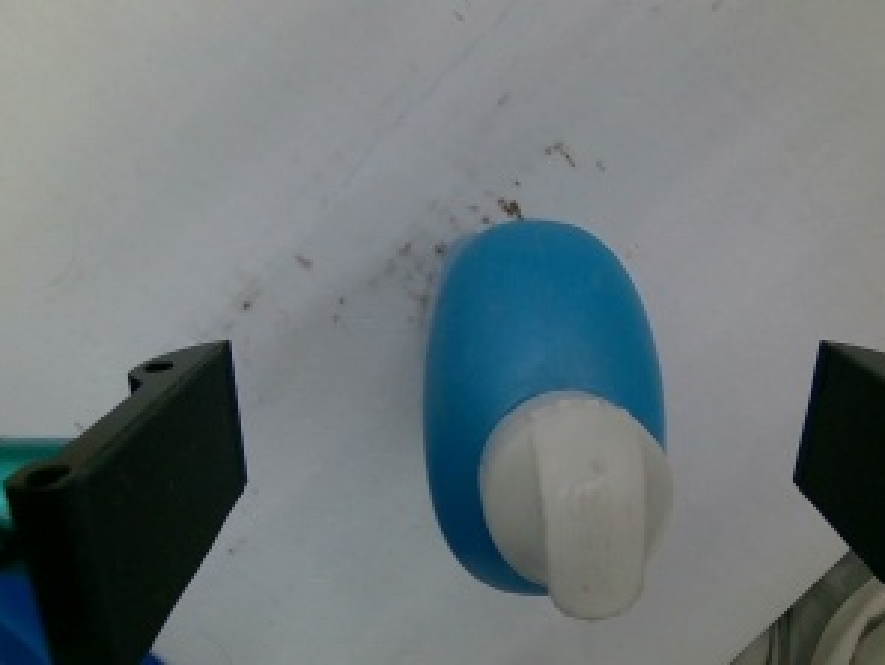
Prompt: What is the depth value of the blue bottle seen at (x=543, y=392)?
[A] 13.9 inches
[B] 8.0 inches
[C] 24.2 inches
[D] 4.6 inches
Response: D

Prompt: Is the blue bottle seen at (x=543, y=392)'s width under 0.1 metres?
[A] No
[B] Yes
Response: B

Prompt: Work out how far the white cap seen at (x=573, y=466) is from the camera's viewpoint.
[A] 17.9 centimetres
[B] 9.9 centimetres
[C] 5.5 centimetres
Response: B

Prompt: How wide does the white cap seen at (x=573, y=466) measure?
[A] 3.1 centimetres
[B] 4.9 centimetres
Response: A

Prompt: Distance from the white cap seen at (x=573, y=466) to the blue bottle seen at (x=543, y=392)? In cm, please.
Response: 2.1 centimetres.

